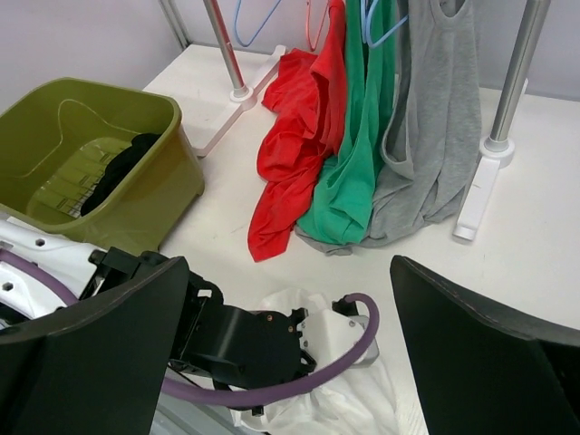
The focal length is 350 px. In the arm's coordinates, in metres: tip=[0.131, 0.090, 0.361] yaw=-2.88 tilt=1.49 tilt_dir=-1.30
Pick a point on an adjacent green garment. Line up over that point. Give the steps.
Adjacent green garment: pixel (337, 217)
Spot straight below the gripper: (343, 395)
Offset right in the picture ≈ 0.014 m
Offset up in the picture ≈ 0.233 m
Picture right, in the arm's axes = (cos(yaw), sin(yaw)) = (cos(-2.88), sin(-2.88)) = (-0.966, -0.259)
Picture up, in the arm's axes = (-sin(yaw), cos(yaw)) = (0.259, -0.966)
Move = offset right × picture right + offset up × picture up = 0.014 × (-0.966, -0.259) + 0.233 × (0.259, -0.966) = (0.047, -0.229) m
Goal = tip + move = (0.131, 0.090) + (0.047, -0.229) = (0.178, -0.139) m
Length of the move = √(0.047² + (-0.229)²) = 0.234 m
Lined up to begin with (within 0.02 m)? 0.234 ≥ 0.02, so no
